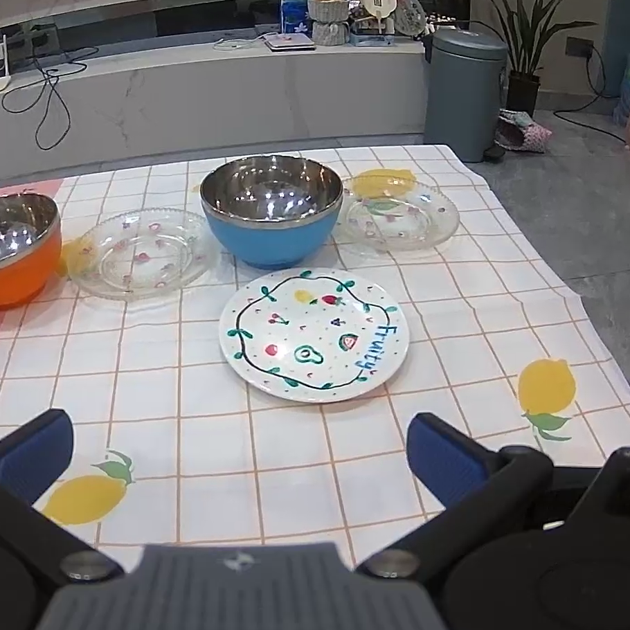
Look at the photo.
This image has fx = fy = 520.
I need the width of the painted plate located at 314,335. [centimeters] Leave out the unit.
15.1
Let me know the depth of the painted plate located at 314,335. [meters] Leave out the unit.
0.410
